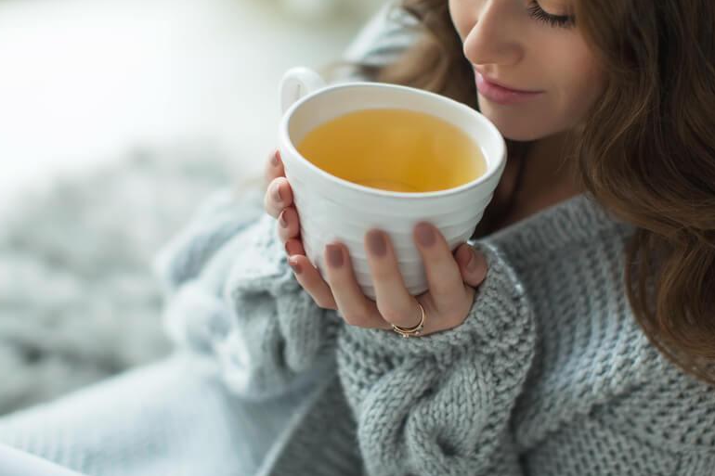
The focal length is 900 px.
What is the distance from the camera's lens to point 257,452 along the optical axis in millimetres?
931

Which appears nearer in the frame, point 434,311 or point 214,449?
point 434,311

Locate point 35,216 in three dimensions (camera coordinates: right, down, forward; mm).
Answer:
(-534, -36, 1491)

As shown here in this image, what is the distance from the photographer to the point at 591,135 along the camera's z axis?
0.71 m

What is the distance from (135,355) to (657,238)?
82 centimetres

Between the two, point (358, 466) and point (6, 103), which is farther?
point (6, 103)

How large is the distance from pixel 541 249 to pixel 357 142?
239 mm

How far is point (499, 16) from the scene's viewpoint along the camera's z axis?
2.22ft

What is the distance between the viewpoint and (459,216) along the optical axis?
59 cm

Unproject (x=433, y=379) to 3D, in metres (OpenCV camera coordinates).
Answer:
(0.06, 0.12, 0.77)

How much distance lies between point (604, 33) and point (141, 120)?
1.42m

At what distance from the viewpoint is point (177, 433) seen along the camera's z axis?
94 centimetres

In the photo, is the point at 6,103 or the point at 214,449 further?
the point at 6,103

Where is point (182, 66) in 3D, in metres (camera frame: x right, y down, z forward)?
(-0.41, -0.40, 2.10)

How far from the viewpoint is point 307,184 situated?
581 millimetres

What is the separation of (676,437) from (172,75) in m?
1.58

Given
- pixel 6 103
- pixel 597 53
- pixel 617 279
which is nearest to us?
pixel 597 53

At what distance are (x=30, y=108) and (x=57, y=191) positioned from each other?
45cm

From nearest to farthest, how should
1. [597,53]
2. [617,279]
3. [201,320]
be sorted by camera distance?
[597,53], [617,279], [201,320]

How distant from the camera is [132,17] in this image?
7.43 ft

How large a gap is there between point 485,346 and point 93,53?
64.7 inches

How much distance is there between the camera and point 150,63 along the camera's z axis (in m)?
2.11

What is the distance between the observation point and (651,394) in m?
0.76
